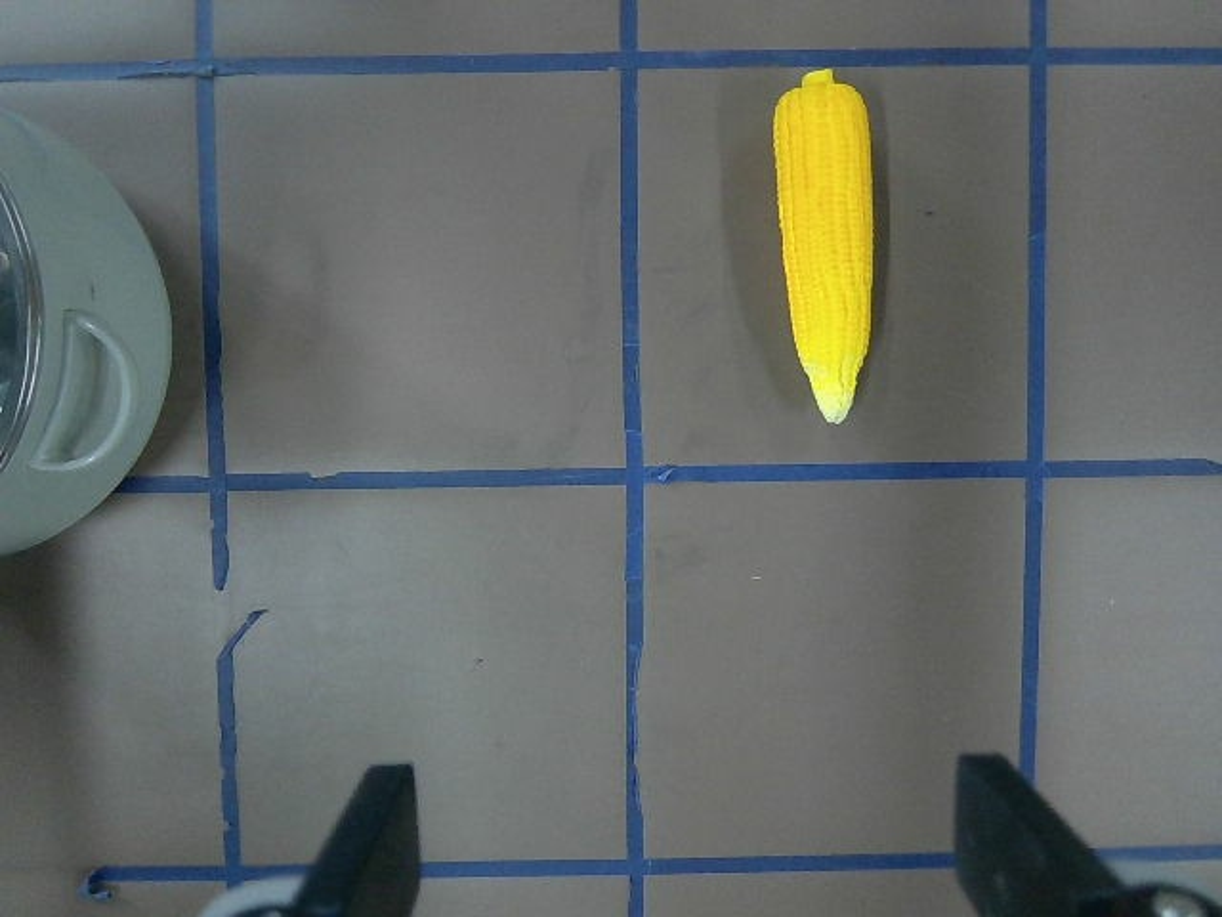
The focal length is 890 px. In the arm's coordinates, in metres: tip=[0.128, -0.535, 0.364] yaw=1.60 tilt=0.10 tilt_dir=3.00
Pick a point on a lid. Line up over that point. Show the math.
Lid: at (20, 277)
Spot straight below the gripper: (631, 557)
Error right in the picture ≈ -0.261 m
Error up in the picture ≈ 0.143 m
Picture right, in the arm's axes = (cos(yaw), sin(yaw)) = (cos(1.60), sin(1.60)) = (-0.029, 1.000)
Picture up, in the arm's axes = (-sin(yaw), cos(yaw)) = (-1.000, -0.029)
Move = error right * picture right + error up * picture up = -0.261 * (-0.029, 1.000) + 0.143 * (-1.000, -0.029) = (-0.135, -0.265) m
Goal = tip + move = (0.128, -0.535) + (-0.135, -0.265) = (-0.007, -0.800) m
Length of the move = sqrt((-0.135)^2 + (-0.265)^2) = 0.297 m
Lined up before the move (within 0.02 m)? 0.297 >= 0.02, so no
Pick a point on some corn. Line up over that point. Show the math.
Corn: at (821, 125)
Spot straight below the gripper: (631, 557)
Error right in the picture ≈ 0.106 m
Error up in the picture ≈ 0.233 m
Picture right, in the arm's axes = (cos(yaw), sin(yaw)) = (cos(1.60), sin(1.60)) = (-0.029, 1.000)
Picture up, in the arm's axes = (-sin(yaw), cos(yaw)) = (-1.000, -0.029)
Move = error right * picture right + error up * picture up = 0.106 * (-0.029, 1.000) + 0.233 * (-1.000, -0.029) = (-0.236, 0.099) m
Goal = tip + move = (0.128, -0.535) + (-0.236, 0.099) = (-0.108, -0.436) m
Length of the move = sqrt((-0.236)^2 + 0.099^2) = 0.256 m
Lined up before the move (within 0.02 m)? 0.256 >= 0.02, so no
